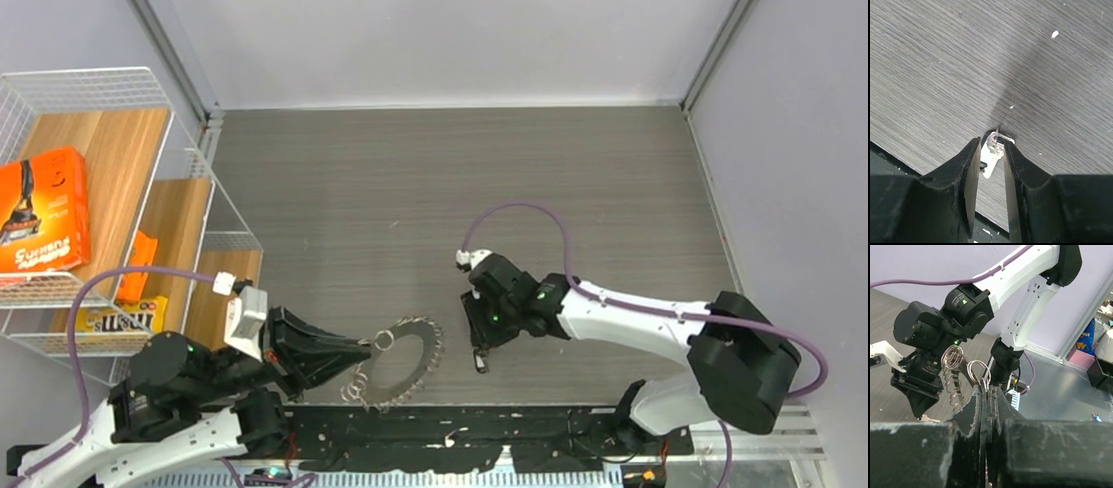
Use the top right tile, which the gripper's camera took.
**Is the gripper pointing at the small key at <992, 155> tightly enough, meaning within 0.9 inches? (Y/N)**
N.

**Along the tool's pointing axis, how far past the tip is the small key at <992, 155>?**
1.1 centimetres.

